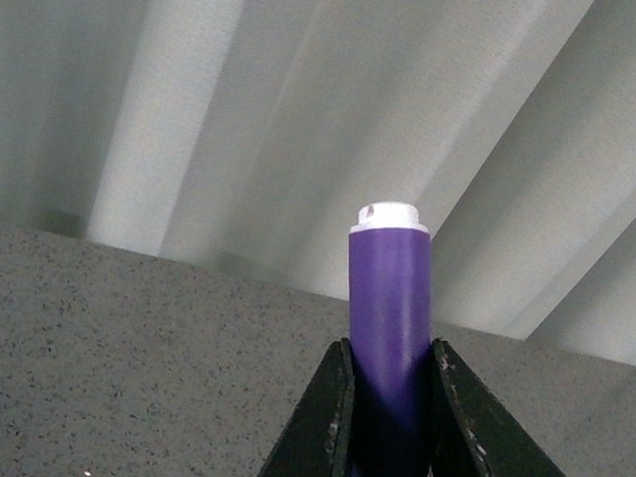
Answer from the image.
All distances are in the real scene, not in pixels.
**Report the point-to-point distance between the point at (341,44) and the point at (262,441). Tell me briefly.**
24.5 cm or so.

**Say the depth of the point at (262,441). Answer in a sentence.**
The depth is 29.1 cm.

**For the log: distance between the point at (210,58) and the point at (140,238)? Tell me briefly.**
Somewhere around 13.7 cm.

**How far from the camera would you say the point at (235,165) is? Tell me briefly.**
35.2 cm from the camera.

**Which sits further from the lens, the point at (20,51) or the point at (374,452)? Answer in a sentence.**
My answer is the point at (20,51).

